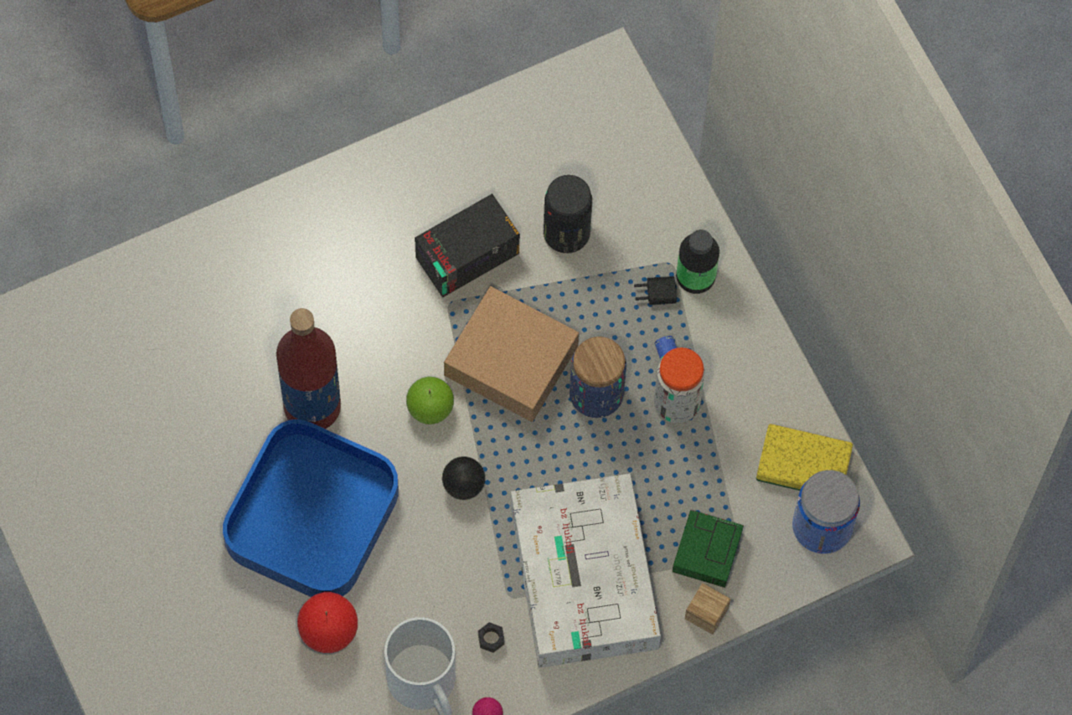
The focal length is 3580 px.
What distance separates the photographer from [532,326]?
4.706 m

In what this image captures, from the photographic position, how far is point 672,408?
183.43 inches

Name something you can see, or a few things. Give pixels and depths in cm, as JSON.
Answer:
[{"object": "jar", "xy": [826, 511], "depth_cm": 454.8}]

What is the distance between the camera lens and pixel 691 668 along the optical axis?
17.807 feet

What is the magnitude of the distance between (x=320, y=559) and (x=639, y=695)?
0.925 metres

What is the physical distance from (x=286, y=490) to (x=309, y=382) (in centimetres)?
20.0

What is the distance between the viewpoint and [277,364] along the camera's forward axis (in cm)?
454.8

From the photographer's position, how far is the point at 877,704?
5.411 metres

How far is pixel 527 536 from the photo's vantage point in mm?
4590

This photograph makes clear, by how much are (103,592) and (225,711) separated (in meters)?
0.227

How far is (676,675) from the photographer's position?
5423 mm

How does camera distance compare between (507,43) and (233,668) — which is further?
(507,43)

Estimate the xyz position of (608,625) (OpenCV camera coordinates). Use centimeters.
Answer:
(9.2, 34.1, 454.7)

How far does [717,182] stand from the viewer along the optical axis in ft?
17.973

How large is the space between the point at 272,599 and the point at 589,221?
652 mm

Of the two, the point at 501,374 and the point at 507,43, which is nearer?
the point at 501,374

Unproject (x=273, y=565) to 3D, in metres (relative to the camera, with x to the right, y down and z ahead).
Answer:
(-0.340, 0.269, 4.630)

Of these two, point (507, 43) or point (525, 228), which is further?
point (507, 43)
